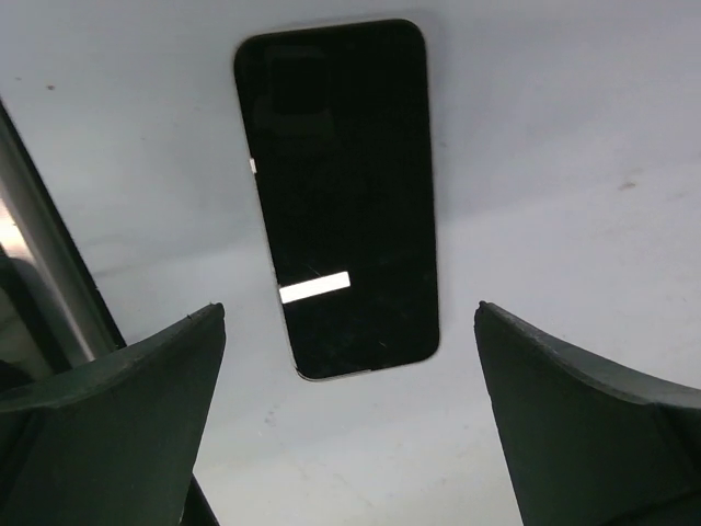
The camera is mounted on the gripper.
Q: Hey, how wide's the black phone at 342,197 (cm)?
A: Probably around 7.1 cm.
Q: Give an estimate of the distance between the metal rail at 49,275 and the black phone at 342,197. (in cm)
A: About 11.9 cm apart.
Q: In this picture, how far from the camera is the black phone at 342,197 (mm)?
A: The camera is 173 mm from the black phone at 342,197.
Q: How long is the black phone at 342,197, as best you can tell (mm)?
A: 146 mm.
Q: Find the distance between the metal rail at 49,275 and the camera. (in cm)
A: Around 16.6 cm.
